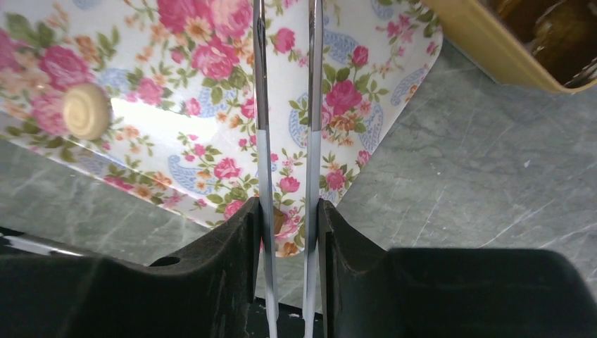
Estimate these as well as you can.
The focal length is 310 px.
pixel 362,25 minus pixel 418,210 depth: -6.2 cm.
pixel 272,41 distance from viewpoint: 20.6 cm.
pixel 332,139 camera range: 23.5 cm.
